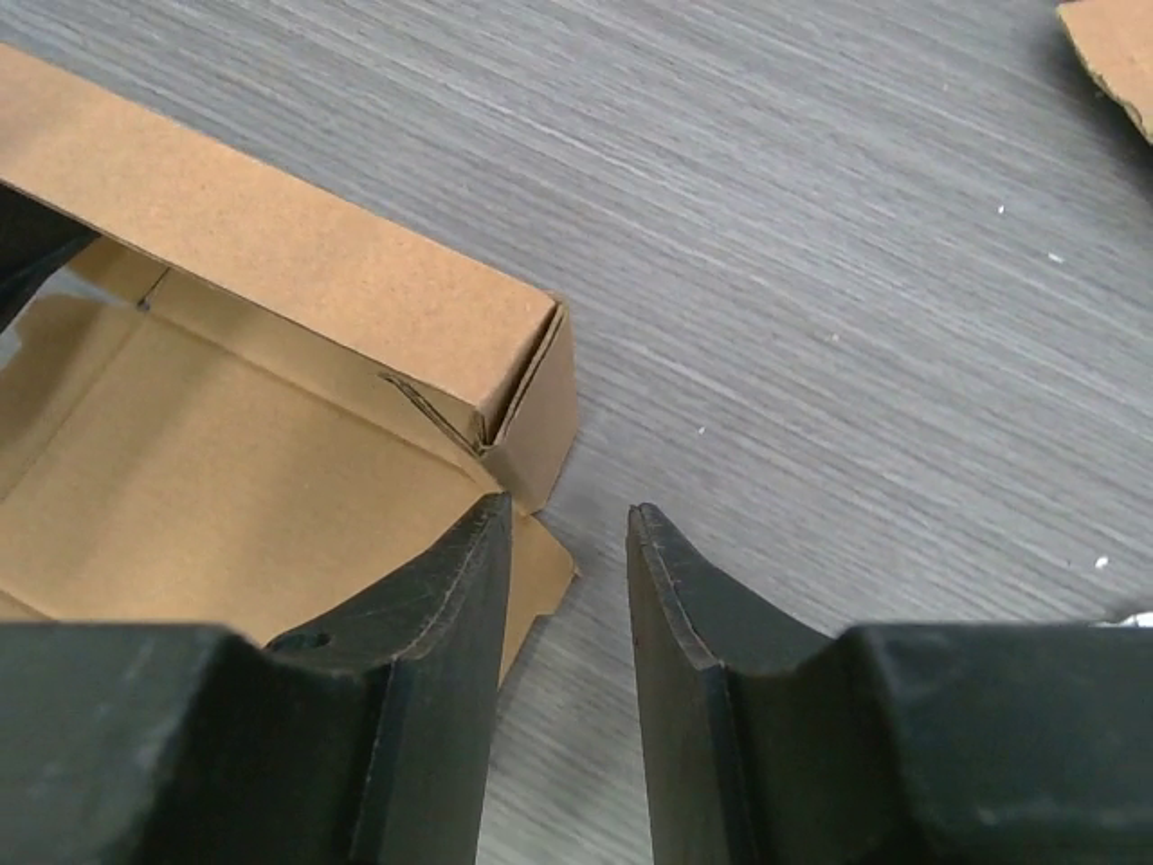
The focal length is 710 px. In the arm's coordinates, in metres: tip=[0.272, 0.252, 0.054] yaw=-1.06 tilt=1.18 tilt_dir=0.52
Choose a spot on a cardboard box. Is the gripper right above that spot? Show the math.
Cardboard box: pixel (238, 440)
Where the gripper would land: (569, 543)
Offset right in the image ~ -0.089 m
Offset up in the image ~ 0.026 m
Image right, in the arm's axes = (cos(yaw), sin(yaw)) = (cos(-1.06), sin(-1.06)) = (0.489, -0.872)
Image up, in the arm's axes = (-sin(yaw), cos(yaw)) = (0.872, 0.489)
Move = offset right * image right + offset up * image up = -0.089 * (0.489, -0.872) + 0.026 * (0.872, 0.489) = (-0.021, 0.090) m
Target = tip + move = (0.272, 0.252) + (-0.021, 0.090) = (0.251, 0.342) m
Length of the move = sqrt((-0.021)**2 + 0.090**2) = 0.092 m
Lined up (within 0.02 m)? 0.092 >= 0.02, so no
